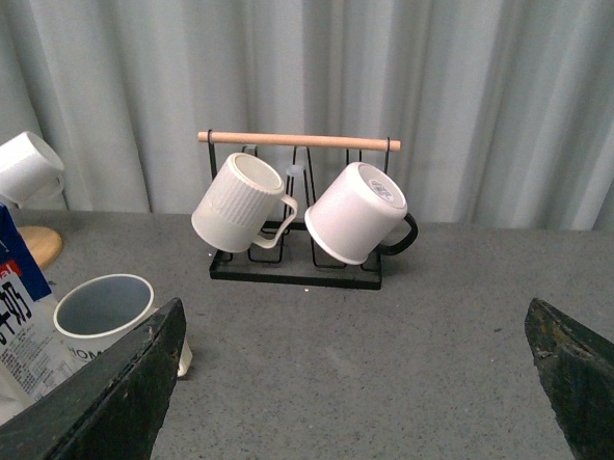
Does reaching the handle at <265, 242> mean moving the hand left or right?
left
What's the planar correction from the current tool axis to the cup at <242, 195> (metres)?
left: 0.088, then down: 0.142
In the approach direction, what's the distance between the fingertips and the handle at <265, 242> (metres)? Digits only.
0.361
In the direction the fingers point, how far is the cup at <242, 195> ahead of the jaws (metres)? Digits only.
0.334
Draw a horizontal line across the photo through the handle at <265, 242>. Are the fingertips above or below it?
below
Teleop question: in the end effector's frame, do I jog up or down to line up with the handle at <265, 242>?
down
